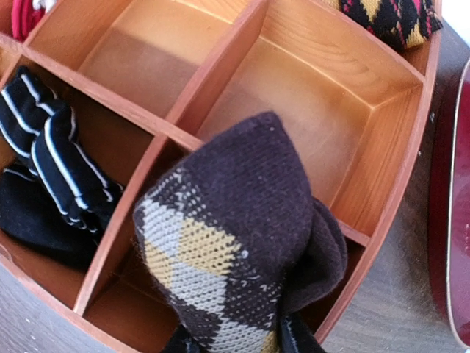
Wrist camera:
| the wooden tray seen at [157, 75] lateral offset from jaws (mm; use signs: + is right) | -47 |
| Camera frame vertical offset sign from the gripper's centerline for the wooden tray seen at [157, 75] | up |
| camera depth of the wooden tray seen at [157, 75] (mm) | 127 |
